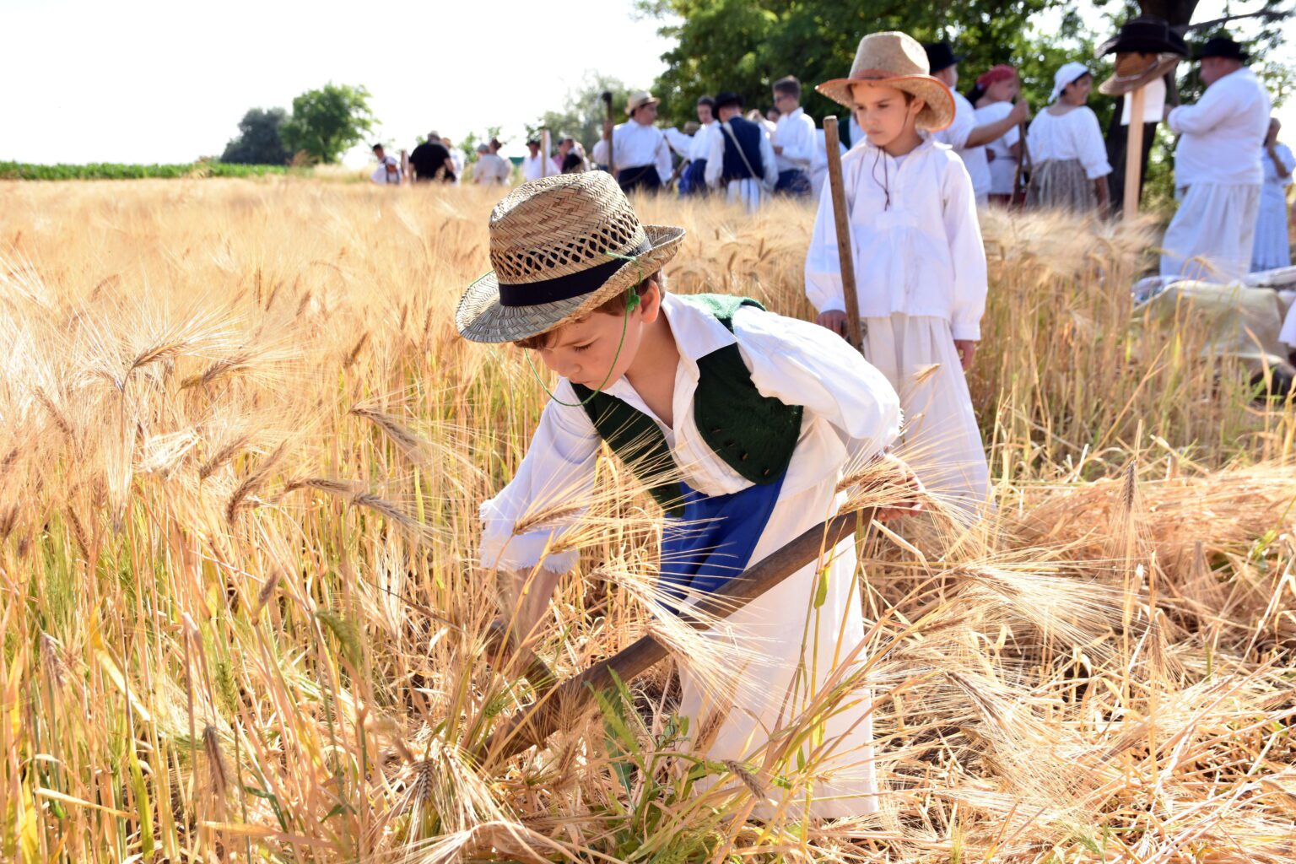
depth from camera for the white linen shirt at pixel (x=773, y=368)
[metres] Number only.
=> 2.10
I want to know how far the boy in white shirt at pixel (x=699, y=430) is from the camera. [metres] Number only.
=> 2.16
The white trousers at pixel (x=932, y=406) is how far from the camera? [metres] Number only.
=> 3.36
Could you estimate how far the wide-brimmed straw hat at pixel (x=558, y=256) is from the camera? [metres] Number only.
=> 1.92
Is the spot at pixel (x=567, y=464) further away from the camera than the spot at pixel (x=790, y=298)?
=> No.
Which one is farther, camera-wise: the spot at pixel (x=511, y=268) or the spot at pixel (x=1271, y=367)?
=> spot at pixel (x=1271, y=367)
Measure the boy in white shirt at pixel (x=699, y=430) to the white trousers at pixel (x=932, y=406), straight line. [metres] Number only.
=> 1.31
